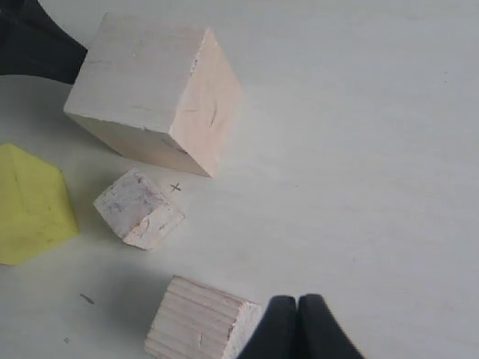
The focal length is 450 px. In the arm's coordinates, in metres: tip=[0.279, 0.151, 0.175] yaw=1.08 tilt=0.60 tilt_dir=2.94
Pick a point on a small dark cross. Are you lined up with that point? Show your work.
Small dark cross: at (175, 188)
Spot straight below the gripper: (343, 315)
Gap right in the image ≈ -0.131 m
Gap up in the image ≈ 0.095 m
Image right, in the arm's axes = (cos(yaw), sin(yaw)) = (cos(1.08), sin(1.08)) = (0.471, 0.882)
Image up, in the arm's axes = (-sin(yaw), cos(yaw)) = (-0.882, 0.471)
Move = gap right × image right + gap up × image up = -0.131 × (0.471, 0.882) + 0.095 × (-0.882, 0.471) = (-0.145, -0.071) m
Goal = tip + move = (0.279, 0.151) + (-0.145, -0.071) = (0.134, 0.080) m
Length of the move = √((-0.145)² + (-0.071)²) = 0.161 m
Lined up (within 0.02 m)? 0.161 ≥ 0.02, so no
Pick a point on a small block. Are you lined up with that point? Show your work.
Small block: at (136, 211)
Spot straight below the gripper: (343, 315)
Gap right in the image ≈ -0.139 m
Gap up in the image ≈ 0.069 m
Image right, in the arm's axes = (cos(yaw), sin(yaw)) = (cos(1.08), sin(1.08)) = (0.471, 0.882)
Image up, in the arm's axes = (-sin(yaw), cos(yaw)) = (-0.882, 0.471)
Move = gap right × image right + gap up × image up = -0.139 × (0.471, 0.882) + 0.069 × (-0.882, 0.471) = (-0.126, -0.090) m
Goal = tip + move = (0.279, 0.151) + (-0.126, -0.090) = (0.153, 0.061) m
Length of the move = √((-0.126)² + (-0.090)²) = 0.155 m
Lined up (within 0.02 m)? 0.155 ≥ 0.02, so no
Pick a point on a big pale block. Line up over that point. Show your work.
Big pale block: at (146, 87)
Spot straight below the gripper: (343, 315)
Gap right in the image ≈ -0.118 m
Gap up in the image ≈ 0.141 m
Image right, in the arm's axes = (cos(yaw), sin(yaw)) = (cos(1.08), sin(1.08)) = (0.471, 0.882)
Image up, in the arm's axes = (-sin(yaw), cos(yaw)) = (-0.882, 0.471)
Move = gap right × image right + gap up × image up = -0.118 × (0.471, 0.882) + 0.141 × (-0.882, 0.471) = (-0.180, -0.038) m
Goal = tip + move = (0.279, 0.151) + (-0.180, -0.038) = (0.099, 0.113) m
Length of the move = √((-0.180)² + (-0.038)²) = 0.184 m
Lined up already (within 0.02 m)? 0.184 ≥ 0.02, so no
